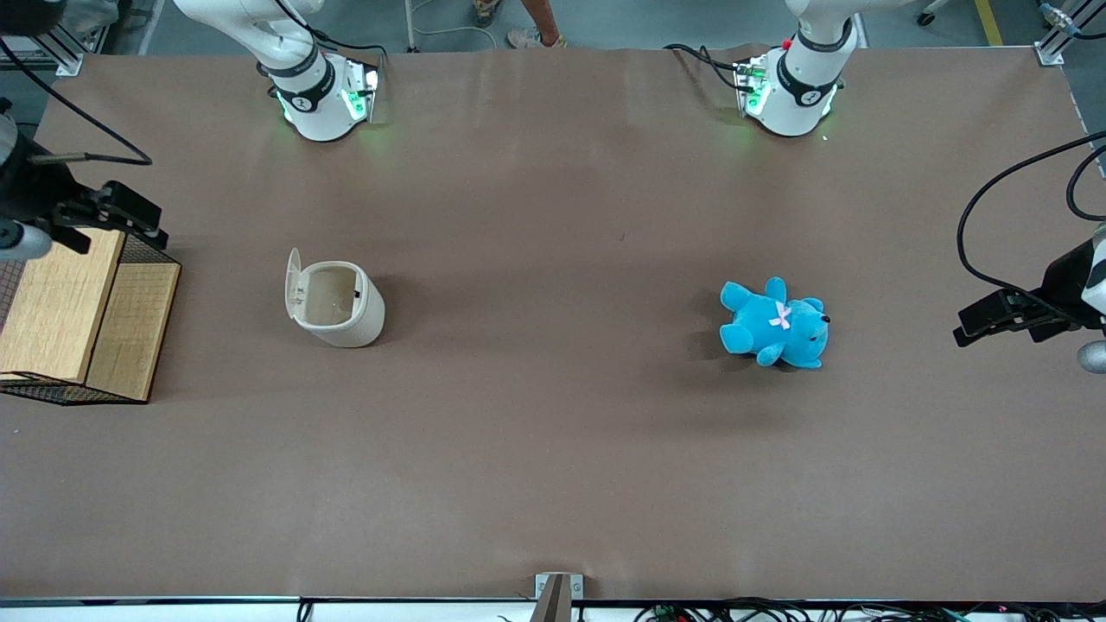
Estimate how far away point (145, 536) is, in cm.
100.3
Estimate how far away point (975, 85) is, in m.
1.326
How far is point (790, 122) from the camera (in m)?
1.243
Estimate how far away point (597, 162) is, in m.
1.254
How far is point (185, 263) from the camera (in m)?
1.191
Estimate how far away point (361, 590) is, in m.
0.968
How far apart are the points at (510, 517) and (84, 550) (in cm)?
74.4
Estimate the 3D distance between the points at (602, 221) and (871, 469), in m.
0.691
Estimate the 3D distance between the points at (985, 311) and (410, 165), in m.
1.078
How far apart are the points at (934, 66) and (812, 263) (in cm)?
63.5
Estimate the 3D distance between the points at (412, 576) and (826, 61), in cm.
120.4
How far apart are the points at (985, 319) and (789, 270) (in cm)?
58.9
